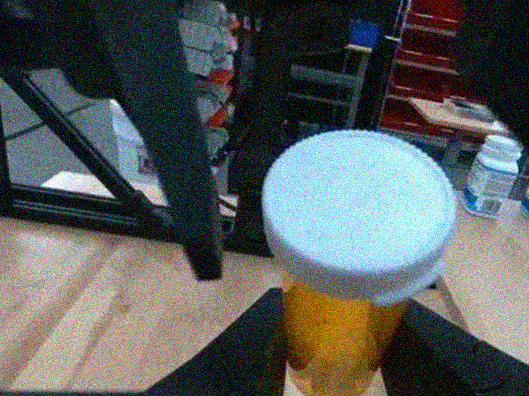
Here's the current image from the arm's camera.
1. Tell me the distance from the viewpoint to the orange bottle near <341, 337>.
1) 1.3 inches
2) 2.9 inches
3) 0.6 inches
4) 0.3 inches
2
